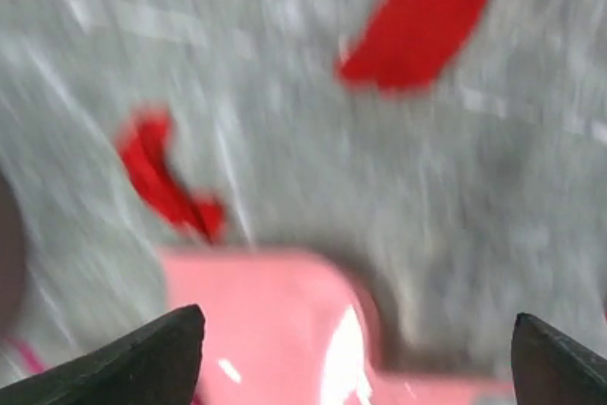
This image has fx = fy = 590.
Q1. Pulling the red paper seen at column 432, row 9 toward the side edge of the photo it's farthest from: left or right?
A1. Left.

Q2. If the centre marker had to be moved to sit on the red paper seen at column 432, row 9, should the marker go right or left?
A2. Right.

